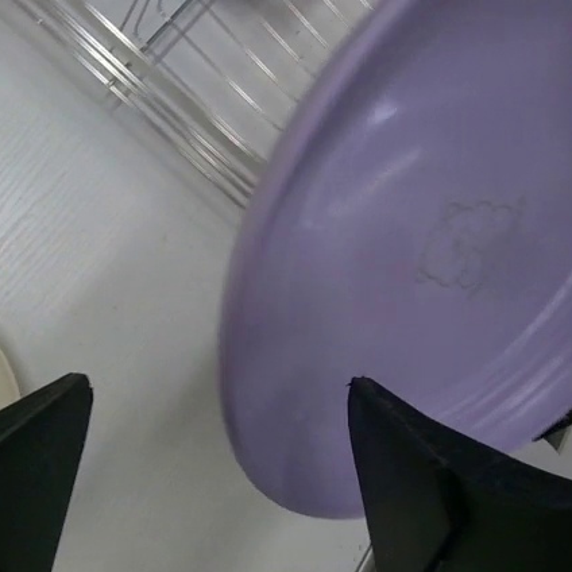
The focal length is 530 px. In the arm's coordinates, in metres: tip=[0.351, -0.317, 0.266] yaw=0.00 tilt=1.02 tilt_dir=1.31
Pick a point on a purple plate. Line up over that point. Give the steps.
Purple plate: at (459, 235)
Where the gripper would land: (216, 388)
Gap right in the picture: about 0.078 m
Gap up in the picture: about 0.048 m
Picture right, in the arm's axes = (cos(yaw), sin(yaw)) = (cos(0.00), sin(0.00)) = (1.000, 0.000)
Picture up, in the arm's axes = (-sin(yaw), cos(yaw)) = (0.000, 1.000)
Move = gap right * picture right + gap up * picture up = 0.078 * (1.000, 0.000) + 0.048 * (0.000, 1.000) = (0.078, 0.048) m
New position = tip + move = (0.351, -0.317) + (0.078, 0.048) = (0.429, -0.269) m
Distance to move = sqrt(0.078^2 + 0.048^2) = 0.092 m
Already lined up (within 0.02 m)? 0.092 >= 0.02, so no
